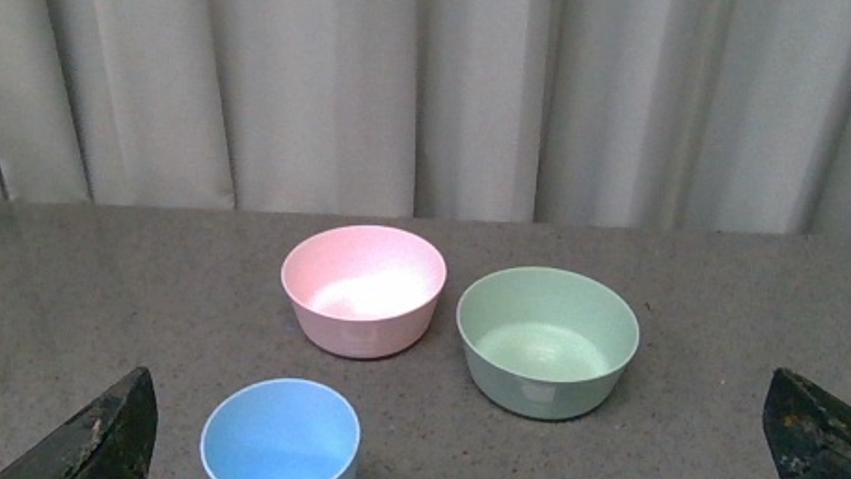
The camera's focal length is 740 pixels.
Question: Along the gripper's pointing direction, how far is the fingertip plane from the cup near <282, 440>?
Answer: 21.7 cm

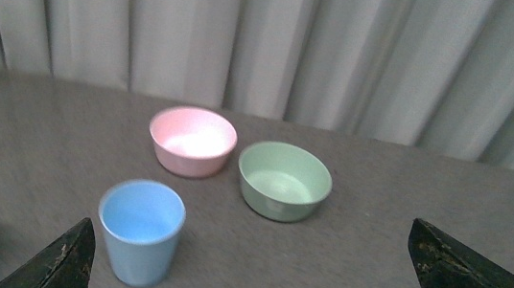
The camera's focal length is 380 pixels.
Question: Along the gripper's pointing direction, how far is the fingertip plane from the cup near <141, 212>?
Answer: 23.1 cm

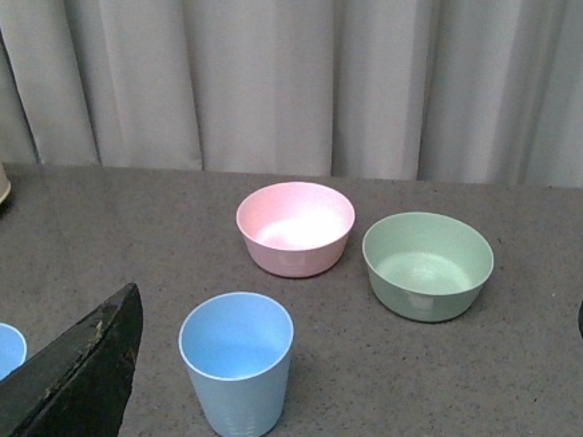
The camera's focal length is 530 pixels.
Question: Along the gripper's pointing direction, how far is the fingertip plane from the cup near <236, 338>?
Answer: 21.4 cm

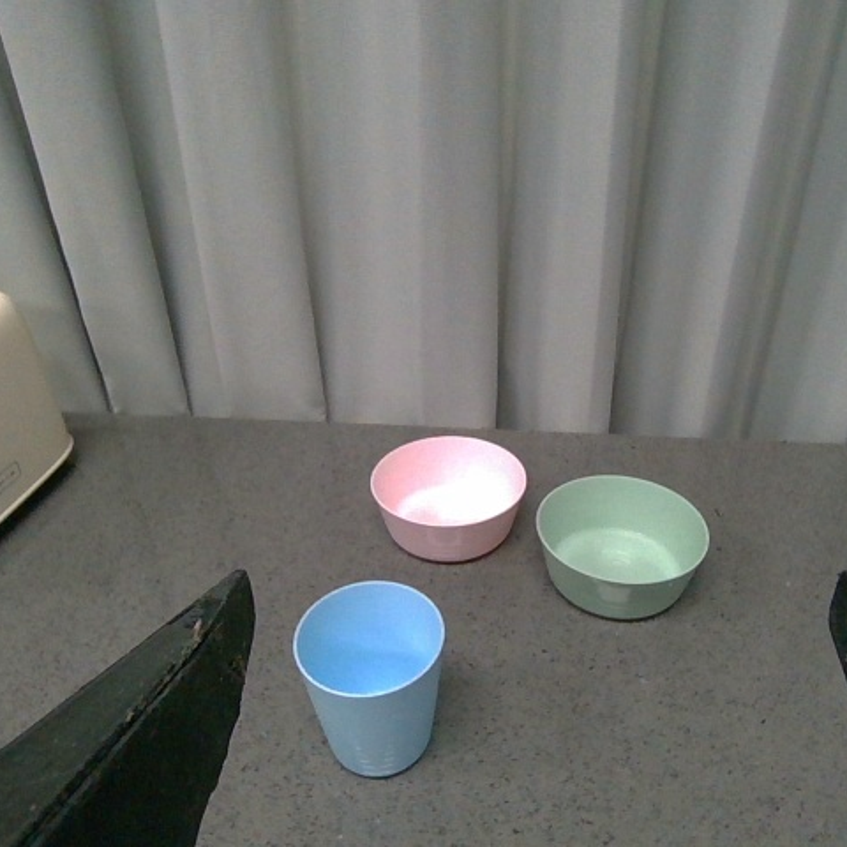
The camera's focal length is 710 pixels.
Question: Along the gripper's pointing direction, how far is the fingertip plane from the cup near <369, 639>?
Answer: 21.6 cm

